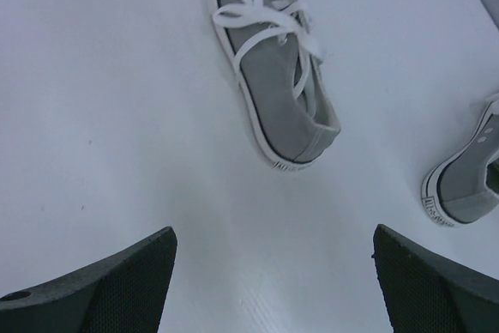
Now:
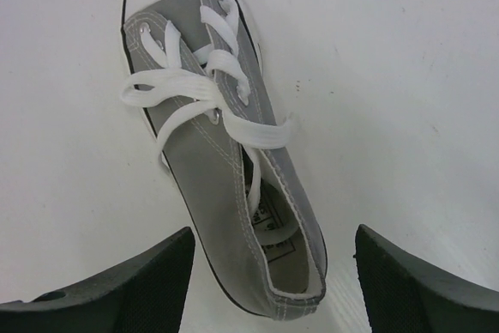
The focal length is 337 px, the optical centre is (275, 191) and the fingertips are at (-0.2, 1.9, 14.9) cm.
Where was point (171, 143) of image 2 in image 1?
[251, 51]
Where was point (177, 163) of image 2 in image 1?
[249, 65]
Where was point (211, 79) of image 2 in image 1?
[290, 16]
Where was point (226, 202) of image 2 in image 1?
[280, 92]
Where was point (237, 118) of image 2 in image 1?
[311, 37]
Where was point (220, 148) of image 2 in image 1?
[284, 58]
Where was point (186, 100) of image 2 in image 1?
[270, 25]
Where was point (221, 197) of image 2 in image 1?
[277, 89]
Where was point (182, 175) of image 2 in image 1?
[251, 73]
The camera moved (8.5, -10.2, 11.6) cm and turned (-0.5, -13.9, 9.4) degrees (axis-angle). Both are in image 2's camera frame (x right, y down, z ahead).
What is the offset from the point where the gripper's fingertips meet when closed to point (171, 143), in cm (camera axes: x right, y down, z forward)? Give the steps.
In image 1: (251, 51)
Lens distortion: small
With the camera's turn undone = (251, 51) rotated by (0.5, 13.9, -9.4) degrees = (310, 46)
Shift in x = 310 − 171 = 139 px
Pixels from centre = 310 − 275 = 35 px
Depth = (focal length × move right − pixels from centre × move ahead) / shift = (337 × 8.5 − 35 × 11.6) / 139 = (2864.5 − 406) / 139 = 2458.5 / 139 = 17.7 cm
Right of the camera = (x − centre x) × depth / focal length = (171 − 275) × 17.7 / 337 = -5.5 cm
Down from the camera = (y − centre y) × depth / focal length = (143 − 191) × 17.7 / 337 = -2.5 cm
From the fingertips = (right, down, depth) − fingertips = (-5.5, -2.5, 17.7) − (-0.2, 1.9, 14.9) = (-5.3, -4.4, 2.8) cm
Would closing now pinch that exact spot? no
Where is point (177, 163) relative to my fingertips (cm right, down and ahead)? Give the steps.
In image 1: (249, 65)
Lens distortion: small
With the camera's turn undone = (249, 65) rotated by (0.5, 13.9, -9.4) degrees = (310, 60)
Shift in x = 310 − 177 = 133 px
Pixels from centre = 310 − 275 = 35 px
Depth = (focal length × move right − pixels from centre × move ahead) / shift = (337 × 8.5 − 35 × 11.6) / 133 = (2864.5 − 406) / 133 = 2458.5 / 133 = 18.5 cm
Right of the camera = (x − centre x) × depth / focal length = (177 − 275) × 18.5 / 337 = -5.4 cm
Down from the camera = (y − centre y) × depth / focal length = (163 − 191) × 18.5 / 337 = -1.5 cm
From the fingertips = (right, down, depth) − fingertips = (-5.4, -1.5, 18.5) − (-0.2, 1.9, 14.9) = (-5.2, -3.4, 3.6) cm
Would closing now pinch that exact spot? no
